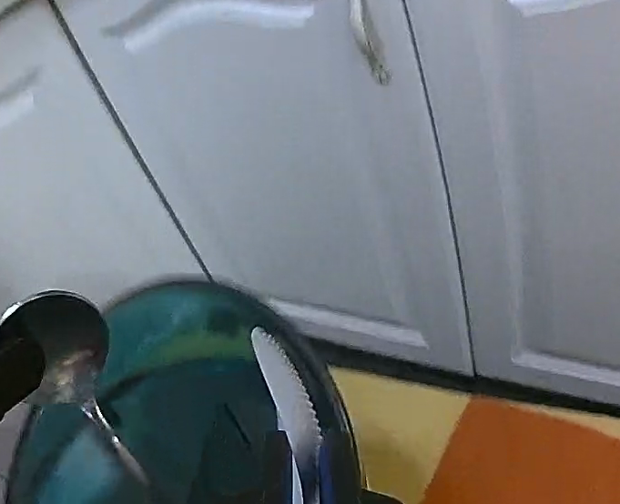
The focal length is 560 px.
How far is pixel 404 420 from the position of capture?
27.2cm

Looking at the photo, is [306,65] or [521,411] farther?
[306,65]

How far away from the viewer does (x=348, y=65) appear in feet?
1.69

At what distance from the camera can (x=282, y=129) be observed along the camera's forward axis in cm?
61.9

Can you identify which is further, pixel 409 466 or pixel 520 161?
pixel 520 161

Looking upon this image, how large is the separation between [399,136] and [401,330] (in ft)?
1.12

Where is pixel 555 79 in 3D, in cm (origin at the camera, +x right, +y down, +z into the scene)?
(20.4, -14.7, 42.0)

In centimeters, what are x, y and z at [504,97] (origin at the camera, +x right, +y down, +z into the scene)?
(17.0, -13.8, 45.9)

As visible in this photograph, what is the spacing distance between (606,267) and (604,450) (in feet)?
1.18

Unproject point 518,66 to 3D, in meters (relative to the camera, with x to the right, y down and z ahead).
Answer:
(0.174, -0.158, 0.430)

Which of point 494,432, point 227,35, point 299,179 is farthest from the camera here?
point 299,179

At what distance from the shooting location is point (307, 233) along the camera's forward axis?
73.8 cm

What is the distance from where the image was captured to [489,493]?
0.751 ft

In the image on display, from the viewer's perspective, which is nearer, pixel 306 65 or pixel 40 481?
pixel 40 481

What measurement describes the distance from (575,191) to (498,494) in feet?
1.15

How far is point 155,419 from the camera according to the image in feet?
0.60

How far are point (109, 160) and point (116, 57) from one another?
15.8 centimetres

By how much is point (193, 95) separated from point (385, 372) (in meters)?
0.52

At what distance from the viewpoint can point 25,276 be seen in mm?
651

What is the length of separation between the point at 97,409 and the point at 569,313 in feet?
1.87

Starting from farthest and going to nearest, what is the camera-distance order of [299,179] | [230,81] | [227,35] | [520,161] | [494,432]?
[299,179] → [230,81] → [227,35] → [520,161] → [494,432]

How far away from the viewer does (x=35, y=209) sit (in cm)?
65.4

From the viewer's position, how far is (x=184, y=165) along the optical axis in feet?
2.46
